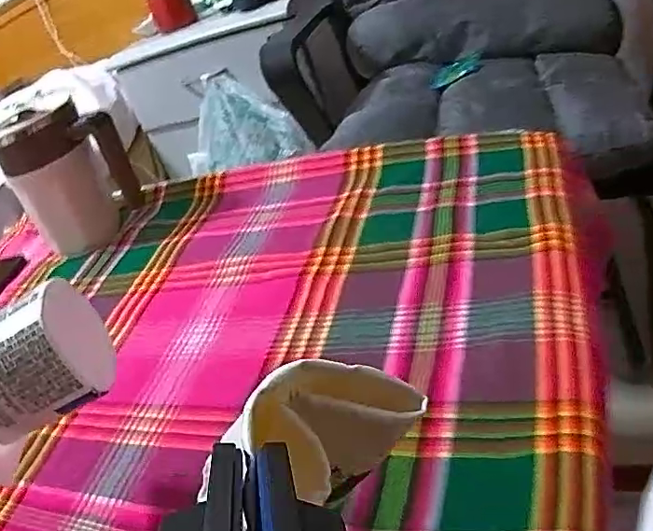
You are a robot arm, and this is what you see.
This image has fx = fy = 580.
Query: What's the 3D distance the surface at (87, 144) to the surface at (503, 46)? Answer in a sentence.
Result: The distance separating the surface at (87, 144) and the surface at (503, 46) is roughly 564 millimeters.
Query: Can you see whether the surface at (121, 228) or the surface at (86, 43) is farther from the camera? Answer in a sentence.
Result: Depth comparison of the surface at (121, 228) and the surface at (86, 43): the farther is the surface at (86, 43).
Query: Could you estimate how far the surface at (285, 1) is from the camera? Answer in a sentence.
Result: The surface at (285, 1) sits 881 millimeters from the camera.
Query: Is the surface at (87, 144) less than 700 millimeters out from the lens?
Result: Yes.
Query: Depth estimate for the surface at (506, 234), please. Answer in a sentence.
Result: By my estimate, the surface at (506, 234) is 337 millimeters from the camera.
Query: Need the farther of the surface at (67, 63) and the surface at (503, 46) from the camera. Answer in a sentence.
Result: When the surface at (67, 63) and the surface at (503, 46) are compared by camera distance, the farther is the surface at (67, 63).
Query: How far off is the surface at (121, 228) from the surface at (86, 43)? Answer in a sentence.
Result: The 3D distance between the surface at (86, 43) and the surface at (121, 228) comes to 1191 millimeters.
